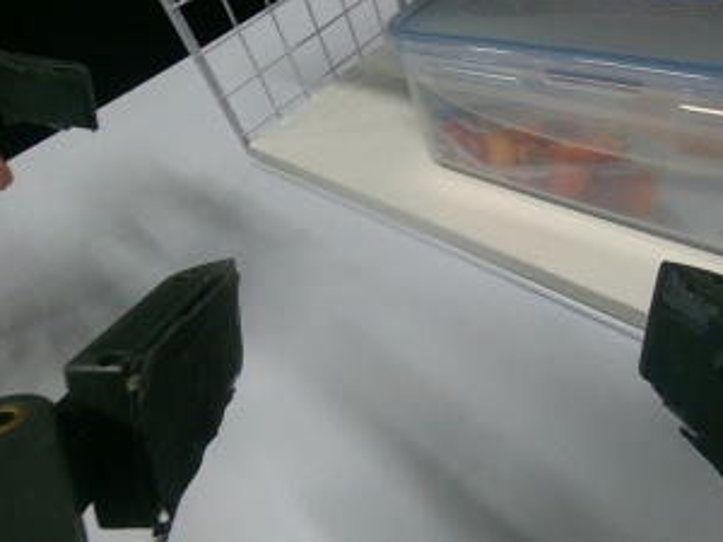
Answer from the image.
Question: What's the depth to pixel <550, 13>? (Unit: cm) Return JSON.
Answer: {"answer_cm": 18.0}

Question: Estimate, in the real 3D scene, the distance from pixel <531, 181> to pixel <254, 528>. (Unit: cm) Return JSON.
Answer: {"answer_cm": 16.5}

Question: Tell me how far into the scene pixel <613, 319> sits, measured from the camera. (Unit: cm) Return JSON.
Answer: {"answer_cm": 18.0}

